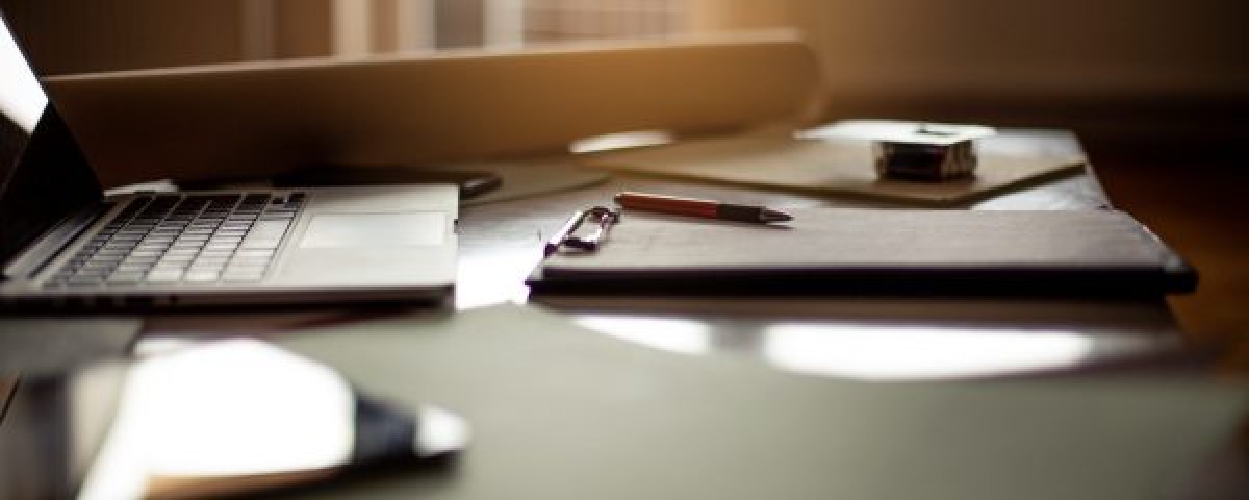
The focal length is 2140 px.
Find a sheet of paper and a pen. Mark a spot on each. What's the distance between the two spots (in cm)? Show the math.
Sheet of paper: pixel (850, 163), depth ≈ 138.0 cm
Pen: pixel (700, 207), depth ≈ 115.0 cm
Gap in the image plane ≈ 11.0 cm
Depth gap = 138.0 - 115.0 = 23.0 cm
Straight-line distance = sqrt(gap in the image plane^2 + depth gap^2) = sqrt(11.0^2 + 23.0^2) = 25.5 cm
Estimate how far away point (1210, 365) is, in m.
0.898
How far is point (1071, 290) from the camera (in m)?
0.983
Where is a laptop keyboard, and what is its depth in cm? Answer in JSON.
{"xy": [184, 242], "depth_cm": 105.9}
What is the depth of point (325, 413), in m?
0.867
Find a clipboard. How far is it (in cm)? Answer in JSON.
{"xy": [871, 253], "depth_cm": 102.8}
